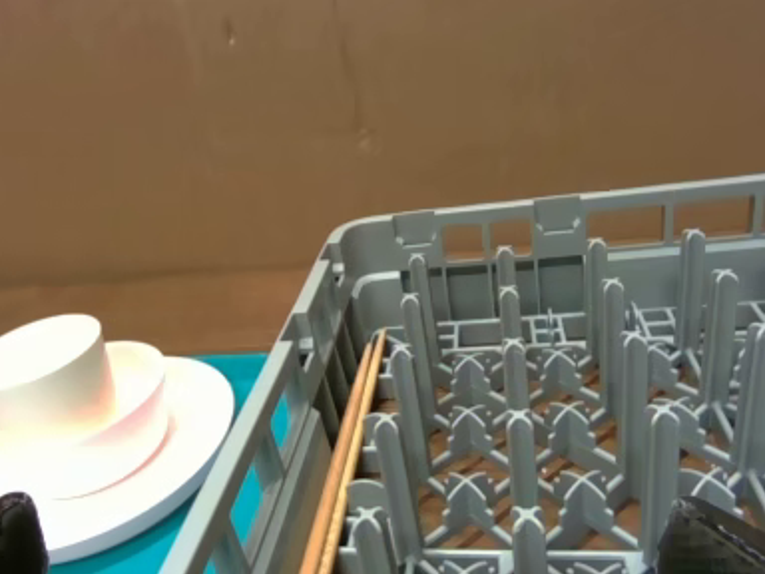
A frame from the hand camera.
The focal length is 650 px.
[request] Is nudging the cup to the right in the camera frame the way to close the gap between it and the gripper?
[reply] yes
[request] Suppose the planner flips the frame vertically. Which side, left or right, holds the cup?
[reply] left
